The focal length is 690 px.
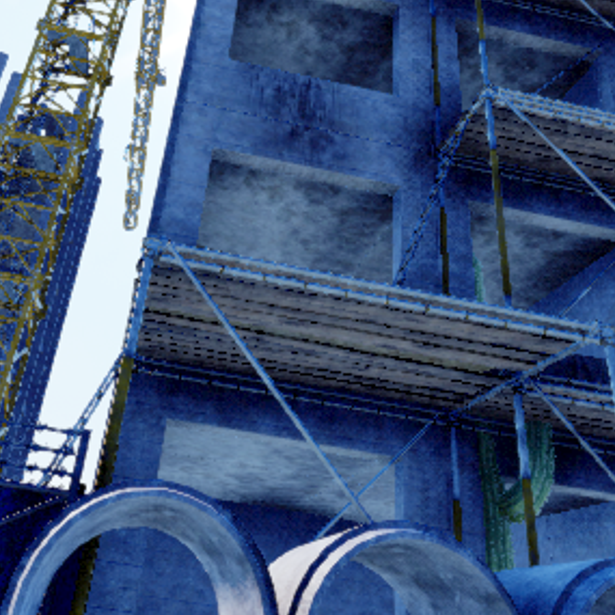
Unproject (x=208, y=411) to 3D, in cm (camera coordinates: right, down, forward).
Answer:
(-123, 118, 846)

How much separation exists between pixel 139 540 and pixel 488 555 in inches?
158

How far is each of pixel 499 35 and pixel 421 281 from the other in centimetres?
582

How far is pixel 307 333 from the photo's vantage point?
714cm

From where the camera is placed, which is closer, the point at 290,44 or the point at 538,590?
the point at 538,590

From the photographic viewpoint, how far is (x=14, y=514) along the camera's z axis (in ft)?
14.6

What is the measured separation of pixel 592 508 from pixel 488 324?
734 cm

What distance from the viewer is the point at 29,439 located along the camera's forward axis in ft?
148

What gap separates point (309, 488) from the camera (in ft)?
45.4

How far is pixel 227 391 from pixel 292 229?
5.00 metres

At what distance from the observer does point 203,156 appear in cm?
979

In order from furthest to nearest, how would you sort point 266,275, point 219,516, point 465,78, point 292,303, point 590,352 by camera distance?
1. point 465,78
2. point 590,352
3. point 292,303
4. point 266,275
5. point 219,516

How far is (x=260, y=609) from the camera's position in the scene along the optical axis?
3369 millimetres

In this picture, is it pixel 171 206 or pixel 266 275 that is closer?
pixel 266 275

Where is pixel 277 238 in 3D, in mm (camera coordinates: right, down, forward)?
(-622, -1385, 13226)

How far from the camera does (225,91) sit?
10.3 meters

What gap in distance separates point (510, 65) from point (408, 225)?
19.7 ft

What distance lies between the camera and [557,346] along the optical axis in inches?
274

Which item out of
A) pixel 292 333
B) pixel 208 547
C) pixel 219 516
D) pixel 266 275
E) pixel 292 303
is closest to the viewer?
pixel 219 516

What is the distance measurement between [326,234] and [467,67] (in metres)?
4.84

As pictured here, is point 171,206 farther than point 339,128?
No

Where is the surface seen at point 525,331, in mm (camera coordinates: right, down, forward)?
(1960, 160, 6715)

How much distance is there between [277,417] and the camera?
28.5 ft
